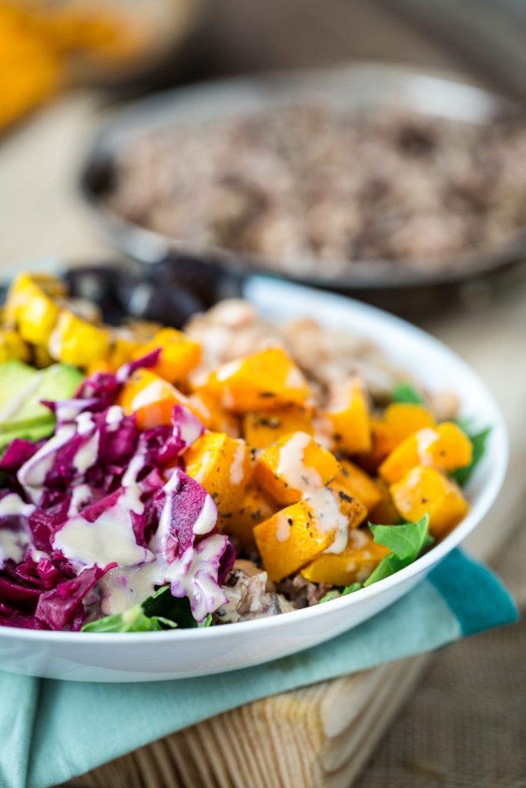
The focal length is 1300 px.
Q1. How do the black olive seen at (162,303) and the avocado slice seen at (46,391) compare, which is closer to the camera?
A1. The avocado slice

Q2. How do the spot at pixel (430,308) and the roasted butternut squash cube seen at (259,382) compare, which is closer to the camera?
A2. The roasted butternut squash cube seen at (259,382)

Q3. How do the spot at pixel (155,218) and the leafy green seen at (150,616) compare, which is closer to the camera?
A3. The leafy green seen at (150,616)

Q4. Depth reading at the roasted squash with herbs seen at (430,499)?
A4. 0.374 m

